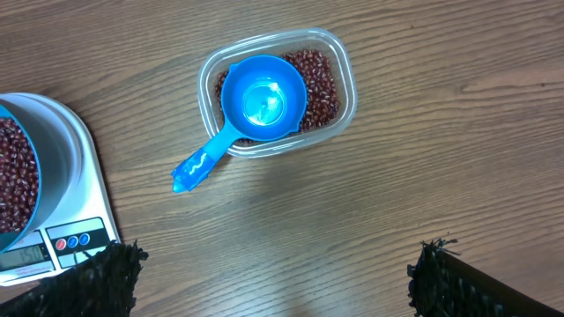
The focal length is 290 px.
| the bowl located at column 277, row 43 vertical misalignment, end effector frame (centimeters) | up by 6 |
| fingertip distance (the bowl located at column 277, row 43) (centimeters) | 25 |
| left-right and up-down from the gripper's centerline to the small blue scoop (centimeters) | left by 2 and up by 0 |
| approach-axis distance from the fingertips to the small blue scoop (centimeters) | 25 |
